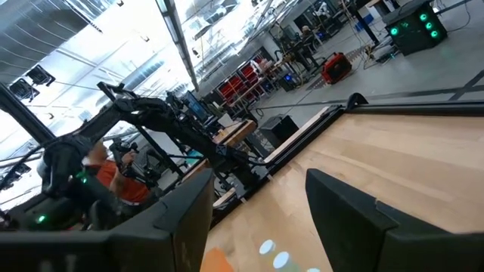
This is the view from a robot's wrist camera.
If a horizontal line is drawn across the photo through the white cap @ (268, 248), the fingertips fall above it.
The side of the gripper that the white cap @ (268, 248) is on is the right.
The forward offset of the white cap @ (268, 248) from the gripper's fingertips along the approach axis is 20 cm.
